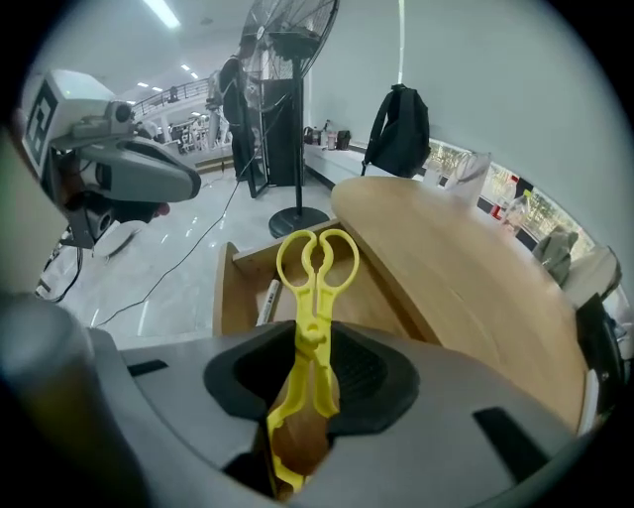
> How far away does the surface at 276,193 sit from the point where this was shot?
about 143.7 centimetres
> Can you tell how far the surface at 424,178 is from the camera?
about 60.9 centimetres
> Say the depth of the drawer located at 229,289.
about 21.3 centimetres
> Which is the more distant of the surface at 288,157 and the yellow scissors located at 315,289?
the surface at 288,157
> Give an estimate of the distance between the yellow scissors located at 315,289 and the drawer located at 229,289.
about 16.2 centimetres
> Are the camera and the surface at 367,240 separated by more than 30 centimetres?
no
